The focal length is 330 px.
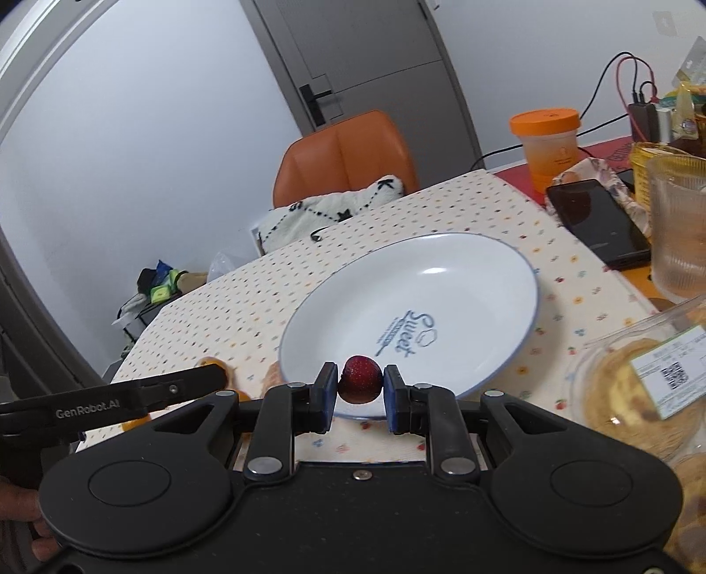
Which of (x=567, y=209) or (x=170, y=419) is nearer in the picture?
(x=170, y=419)

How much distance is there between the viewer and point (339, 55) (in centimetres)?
135.3

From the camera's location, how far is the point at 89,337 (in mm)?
2059

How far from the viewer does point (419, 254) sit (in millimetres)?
317

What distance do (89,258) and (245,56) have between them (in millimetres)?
1725

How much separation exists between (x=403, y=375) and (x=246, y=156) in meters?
1.698

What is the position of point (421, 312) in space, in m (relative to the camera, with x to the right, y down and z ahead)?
(0.050, 0.018, 0.281)

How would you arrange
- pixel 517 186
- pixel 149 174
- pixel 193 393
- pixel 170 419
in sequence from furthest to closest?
pixel 149 174 → pixel 517 186 → pixel 193 393 → pixel 170 419

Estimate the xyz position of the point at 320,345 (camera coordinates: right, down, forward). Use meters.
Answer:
(-0.037, 0.046, 0.282)

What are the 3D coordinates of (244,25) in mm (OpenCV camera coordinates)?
(-618, -1381, 1205)

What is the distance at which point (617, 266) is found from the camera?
0.219 m

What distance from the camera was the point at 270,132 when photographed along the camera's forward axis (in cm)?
153.9

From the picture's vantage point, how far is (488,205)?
0.413 meters

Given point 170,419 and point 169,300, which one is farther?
point 169,300

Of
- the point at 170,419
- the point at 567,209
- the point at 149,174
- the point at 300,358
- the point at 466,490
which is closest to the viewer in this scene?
the point at 466,490

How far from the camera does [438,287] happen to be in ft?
0.962

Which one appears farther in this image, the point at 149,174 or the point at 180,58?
the point at 149,174

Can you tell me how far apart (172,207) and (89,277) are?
3.239 feet

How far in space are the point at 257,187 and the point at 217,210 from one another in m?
0.278

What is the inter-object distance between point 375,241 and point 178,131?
1.663 metres

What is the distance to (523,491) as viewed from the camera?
4.5 cm

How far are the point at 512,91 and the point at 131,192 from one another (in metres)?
2.085

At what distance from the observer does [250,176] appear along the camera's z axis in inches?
64.82
